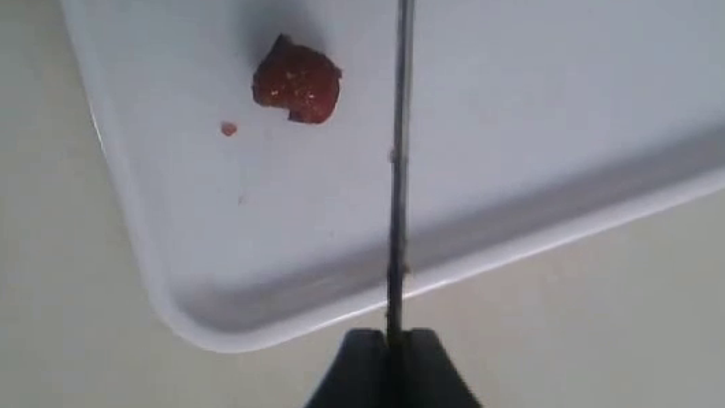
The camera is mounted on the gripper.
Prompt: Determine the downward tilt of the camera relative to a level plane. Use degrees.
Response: 81 deg

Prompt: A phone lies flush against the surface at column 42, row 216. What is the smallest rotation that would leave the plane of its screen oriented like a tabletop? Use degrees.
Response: 0 deg

